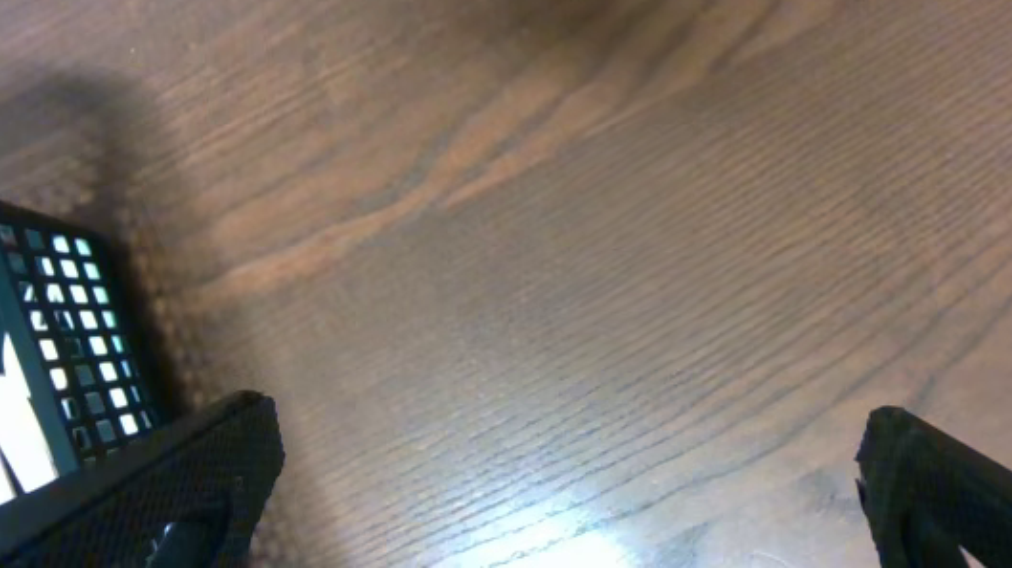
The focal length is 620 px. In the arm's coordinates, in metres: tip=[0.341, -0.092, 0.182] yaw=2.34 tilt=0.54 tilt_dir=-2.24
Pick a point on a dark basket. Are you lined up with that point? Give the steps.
Dark basket: pixel (41, 289)
Where the gripper would land: (600, 340)
Offset right in the picture ~ -0.222 m
Offset up in the picture ~ 0.022 m
Picture right, in the arm's axes = (cos(yaw), sin(yaw)) = (cos(2.34), sin(2.34)) = (-0.696, 0.718)
Picture up, in the arm's axes = (-sin(yaw), cos(yaw)) = (-0.718, -0.696)
Move = offset right * picture right + offset up * picture up = -0.222 * (-0.696, 0.718) + 0.022 * (-0.718, -0.696) = (0.139, -0.175) m
Goal = tip + move = (0.341, -0.092) + (0.139, -0.175) = (0.480, -0.267) m
Distance to move = sqrt(0.139**2 + (-0.175)**2) = 0.223 m
Lined up (within 0.02 m)? 0.223 >= 0.02, so no
